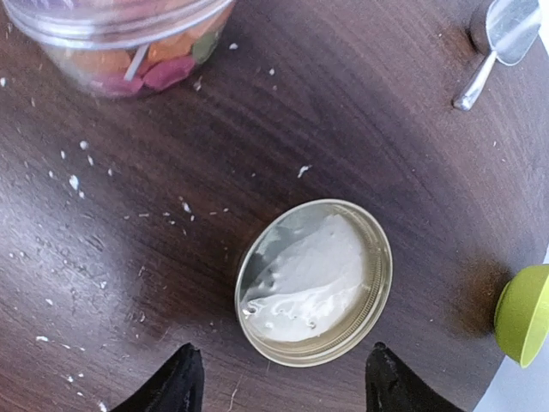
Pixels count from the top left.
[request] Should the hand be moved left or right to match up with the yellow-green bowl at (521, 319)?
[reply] right
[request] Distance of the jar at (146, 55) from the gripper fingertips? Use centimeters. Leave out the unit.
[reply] 11.2
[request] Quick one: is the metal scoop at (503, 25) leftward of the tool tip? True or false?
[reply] False.
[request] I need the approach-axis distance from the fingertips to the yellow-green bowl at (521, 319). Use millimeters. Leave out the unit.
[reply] 66
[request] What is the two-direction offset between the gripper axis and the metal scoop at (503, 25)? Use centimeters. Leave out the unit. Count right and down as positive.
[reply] [18.3, -15.8]
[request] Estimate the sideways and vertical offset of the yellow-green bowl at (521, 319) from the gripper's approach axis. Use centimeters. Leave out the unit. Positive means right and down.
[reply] [21.7, 8.3]
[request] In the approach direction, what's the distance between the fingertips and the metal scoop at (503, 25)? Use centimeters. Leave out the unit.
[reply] 14.0
